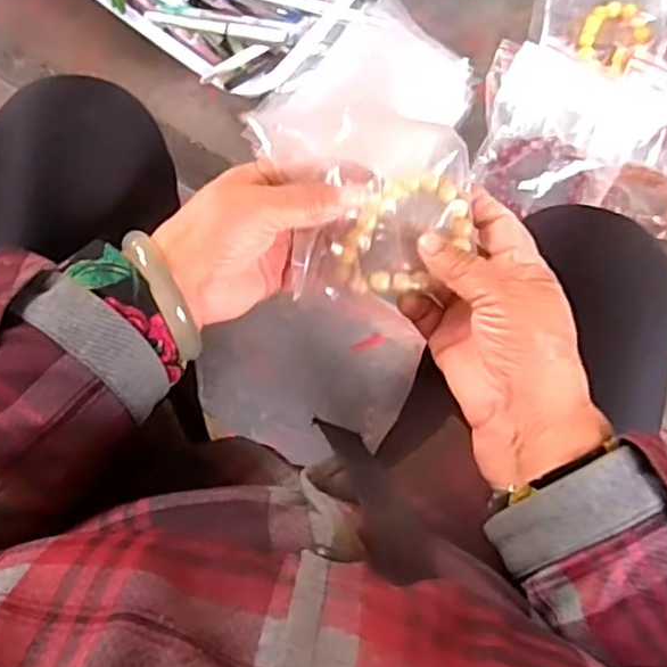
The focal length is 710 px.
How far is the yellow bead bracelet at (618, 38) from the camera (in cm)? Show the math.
Endpoints: (632, 4), (600, 68)
True size ≈ 6.9 cm
Size in pixels = √((632 − 600)² + (68 − 4)²) = 72 px
Depth = focal length × true size / size in pixels = 710 × 6.9 / 72 = 68.0 cm
